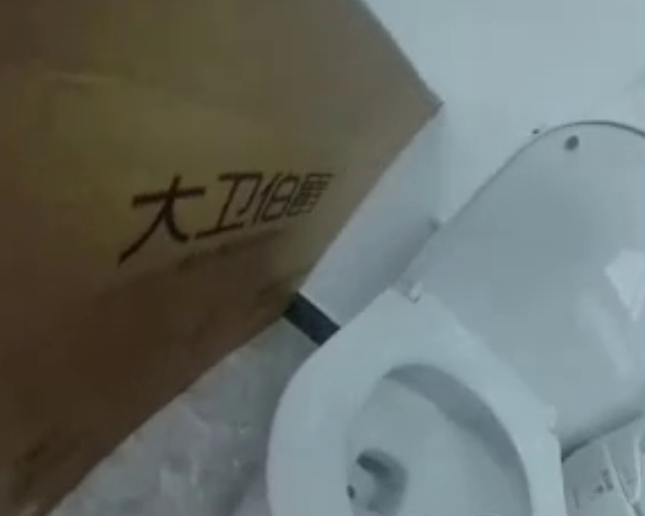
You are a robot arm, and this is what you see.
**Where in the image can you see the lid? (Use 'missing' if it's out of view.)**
(603, 256)

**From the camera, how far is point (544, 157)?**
roughly 37.7 cm

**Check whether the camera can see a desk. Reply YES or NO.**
NO

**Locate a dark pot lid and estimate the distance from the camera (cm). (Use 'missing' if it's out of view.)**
missing

